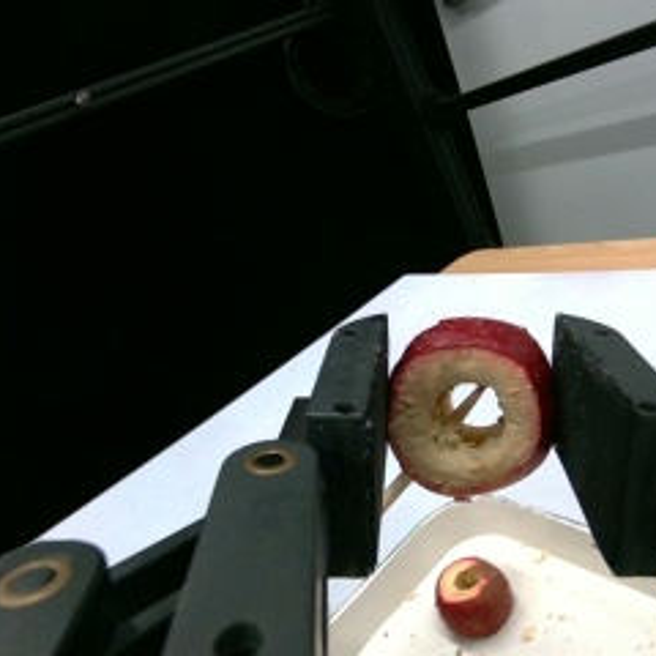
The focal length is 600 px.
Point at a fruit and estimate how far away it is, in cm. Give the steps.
Pixel: (463, 457)
Opposite edges: (389, 408), (550, 408)
Apparent size = 550 - 389 = 161 px
Real size ~ 2.4 cm
Depth = focal length * real size / apparent size = 600 * 2.4 / 161 = 8.9 cm
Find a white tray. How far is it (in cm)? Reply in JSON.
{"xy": [589, 610], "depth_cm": 21.5}
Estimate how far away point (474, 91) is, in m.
1.368
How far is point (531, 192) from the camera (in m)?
1.823
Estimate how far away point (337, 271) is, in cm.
141.5
